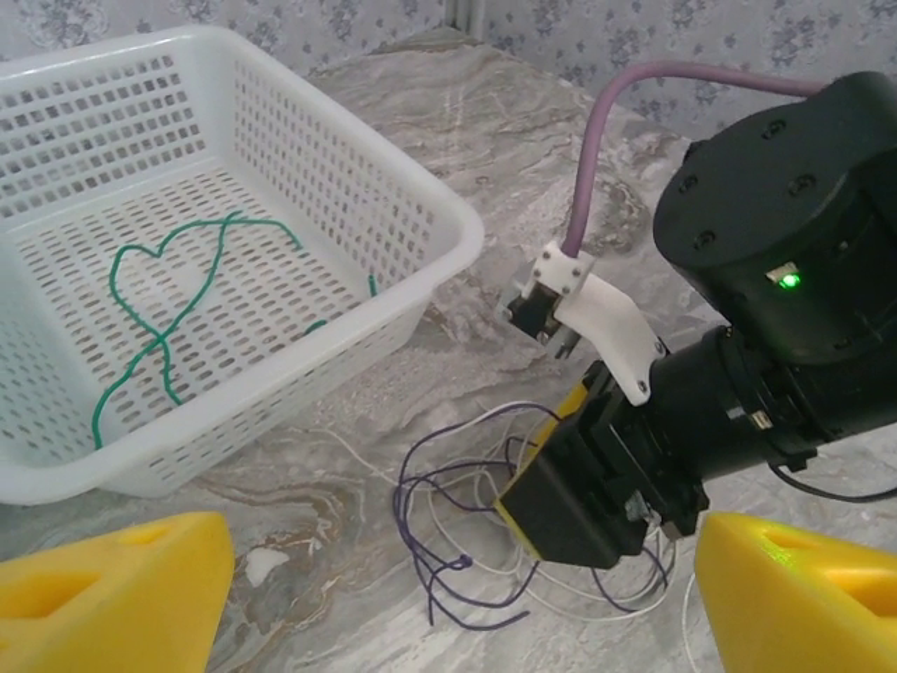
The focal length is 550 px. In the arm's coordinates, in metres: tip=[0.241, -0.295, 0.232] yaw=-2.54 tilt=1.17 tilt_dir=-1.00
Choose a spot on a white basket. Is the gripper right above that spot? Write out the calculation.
White basket: pixel (421, 211)
Spot straight below the gripper: below the picture
Error right in the picture ≈ -0.016 m
Error up in the picture ≈ 0.251 m
Picture right, in the arm's axes = (cos(yaw), sin(yaw)) = (cos(-2.54), sin(-2.54)) = (-0.824, -0.566)
Picture up, in the arm's axes = (-sin(yaw), cos(yaw)) = (0.566, -0.824)
Move = error right · picture right + error up · picture up = -0.016 · (-0.824, -0.566) + 0.251 · (0.566, -0.824) = (0.155, -0.198) m
New position = tip + move = (0.241, -0.295) + (0.155, -0.198) = (0.396, -0.493) m
Distance to move = √(0.155² + (-0.198)²) = 0.251 m
Lined up (within 0.02 m)? 0.251 ≥ 0.02, so no
